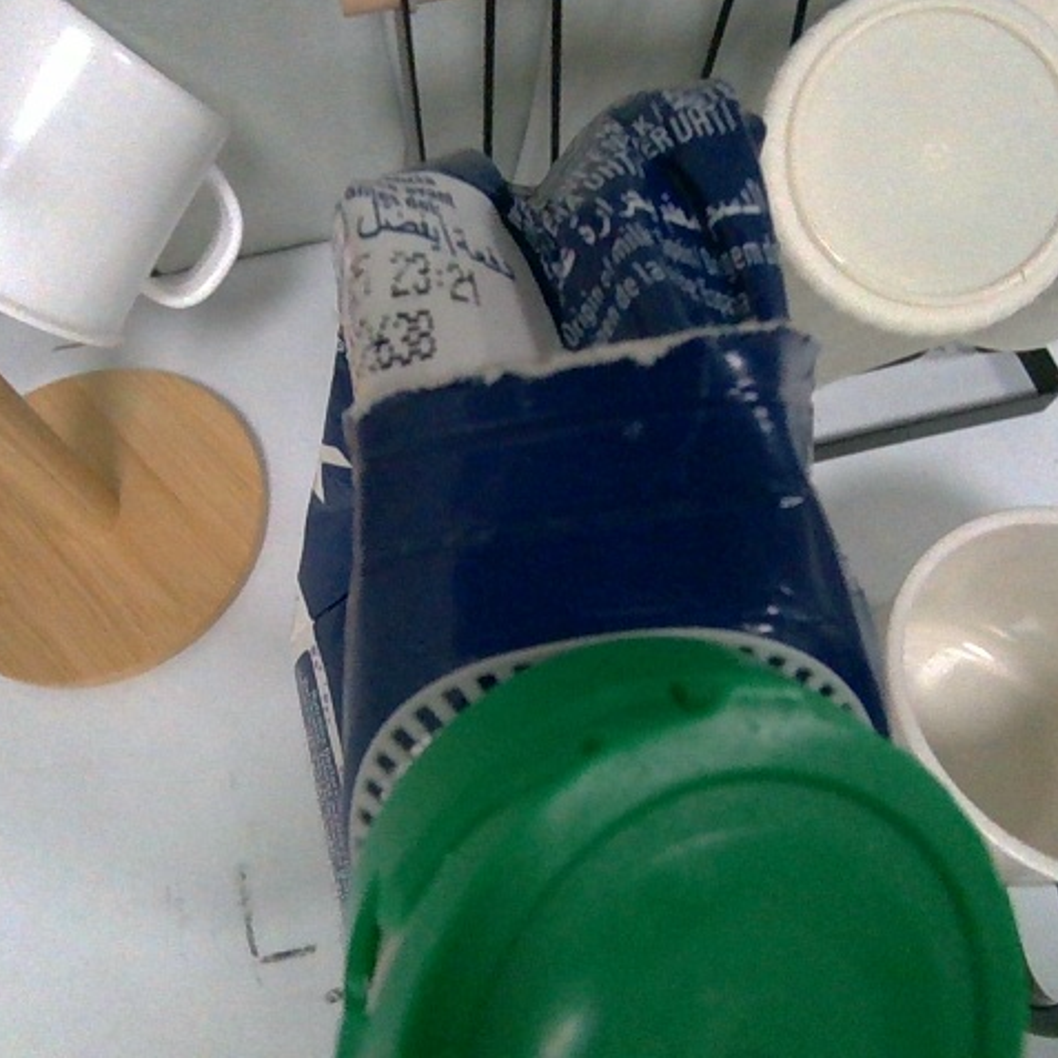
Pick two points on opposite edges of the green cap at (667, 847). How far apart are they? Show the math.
Physical span ≈ 4.6 cm
Endpoints: (364, 847), (981, 847)
Apparent span = 981 - 364 = 617 px
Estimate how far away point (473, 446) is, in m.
0.065
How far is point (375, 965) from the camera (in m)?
0.062
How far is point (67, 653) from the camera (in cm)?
30.2
